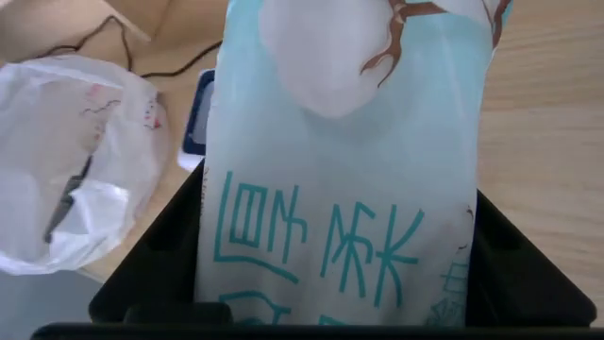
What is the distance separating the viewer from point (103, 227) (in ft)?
0.947

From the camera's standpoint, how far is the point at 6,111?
439 mm

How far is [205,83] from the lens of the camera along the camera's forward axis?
1.063ft

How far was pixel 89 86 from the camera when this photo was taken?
0.491 meters

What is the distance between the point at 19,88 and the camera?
44.2 centimetres

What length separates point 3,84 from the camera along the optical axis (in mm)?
435
